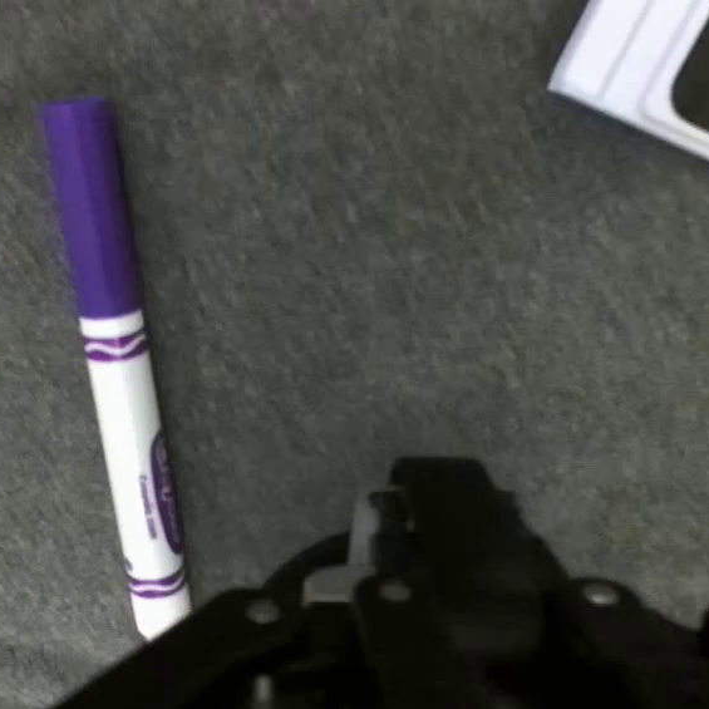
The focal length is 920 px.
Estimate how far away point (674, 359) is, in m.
0.228
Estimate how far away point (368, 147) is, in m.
0.205
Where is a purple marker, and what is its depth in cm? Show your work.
Pixel: (87, 171)
Edge pixels: (89, 372), (150, 362)
Size in the image = sqrt((150 - 89)^2 + (372 - 362)^2) = 62 px
True size ≈ 1.4 cm
Distance = focal length * true size / size in the image = 920 * 1.4 / 62 = 20.8 cm
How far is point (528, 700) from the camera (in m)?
0.133
